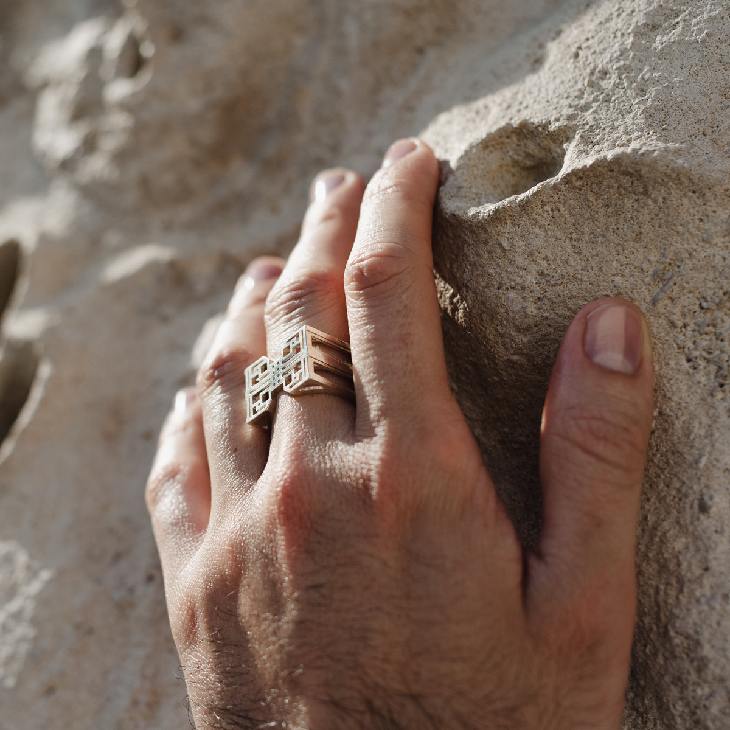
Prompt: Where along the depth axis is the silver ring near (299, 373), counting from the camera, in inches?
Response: 9.1

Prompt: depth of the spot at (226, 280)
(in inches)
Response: 13.1

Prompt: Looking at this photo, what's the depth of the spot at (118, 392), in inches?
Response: 12.7

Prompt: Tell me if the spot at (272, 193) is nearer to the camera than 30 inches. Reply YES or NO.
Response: YES.

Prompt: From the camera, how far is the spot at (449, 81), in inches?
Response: 11.6

